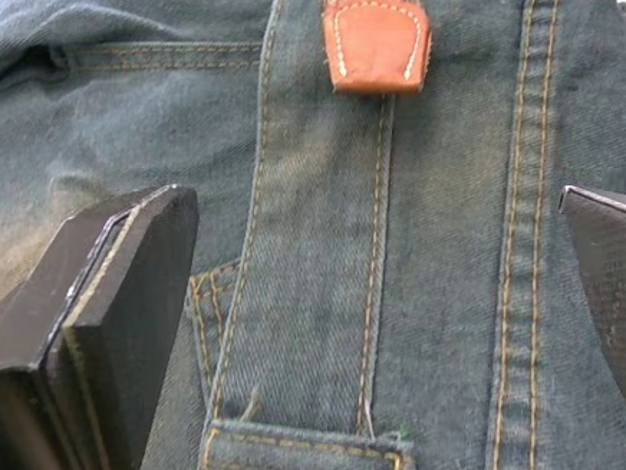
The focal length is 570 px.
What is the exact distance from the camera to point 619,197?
8.6 cm

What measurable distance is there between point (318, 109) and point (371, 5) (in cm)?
3.5

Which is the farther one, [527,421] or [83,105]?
[83,105]

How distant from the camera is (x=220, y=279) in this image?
174mm

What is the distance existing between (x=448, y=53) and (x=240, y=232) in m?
0.09

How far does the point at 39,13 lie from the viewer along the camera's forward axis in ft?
0.59

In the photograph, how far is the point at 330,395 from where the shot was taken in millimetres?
141

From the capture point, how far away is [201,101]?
187 millimetres

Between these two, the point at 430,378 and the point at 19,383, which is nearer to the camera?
the point at 19,383

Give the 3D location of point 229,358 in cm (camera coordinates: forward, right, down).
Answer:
(14.6, -2.1, 3.1)

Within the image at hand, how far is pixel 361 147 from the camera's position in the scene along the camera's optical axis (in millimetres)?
163

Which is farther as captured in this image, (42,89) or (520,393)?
(42,89)

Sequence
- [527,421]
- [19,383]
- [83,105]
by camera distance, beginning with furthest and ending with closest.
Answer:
[83,105] → [527,421] → [19,383]

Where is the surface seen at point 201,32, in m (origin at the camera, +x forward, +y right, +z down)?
(0.176, -0.035, -0.064)

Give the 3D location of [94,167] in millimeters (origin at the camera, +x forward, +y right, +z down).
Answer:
(166, -64, -20)

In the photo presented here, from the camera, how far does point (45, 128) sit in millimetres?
178

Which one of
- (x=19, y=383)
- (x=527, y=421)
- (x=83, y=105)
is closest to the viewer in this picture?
(x=19, y=383)

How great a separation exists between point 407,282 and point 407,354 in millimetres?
18

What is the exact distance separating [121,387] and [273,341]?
84 mm

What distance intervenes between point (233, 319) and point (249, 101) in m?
0.09

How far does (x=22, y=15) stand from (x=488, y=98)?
153 mm

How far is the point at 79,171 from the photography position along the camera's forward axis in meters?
0.17

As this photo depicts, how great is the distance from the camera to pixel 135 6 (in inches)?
7.06
